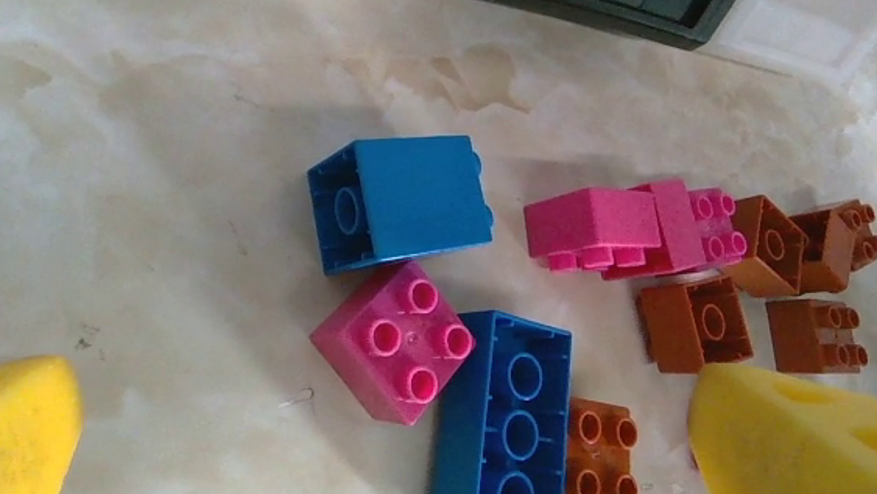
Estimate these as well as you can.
With the gripper as reference, the long blue brick near (502, 446) sits to the right.
Measured along the approach axis, the fingertips are short of the long blue brick near (502, 446) by 5cm.
To bring the jaws onto the long blue brick near (502, 446) vertically in the wrist view, the gripper should travel 7cm down.
Straight-line range from the fingertips to the pink brick near (393, 338): 6cm.
Only counting the approach direction, the blue cube near (404, 198) is forward of the fingertip plane by 7cm.
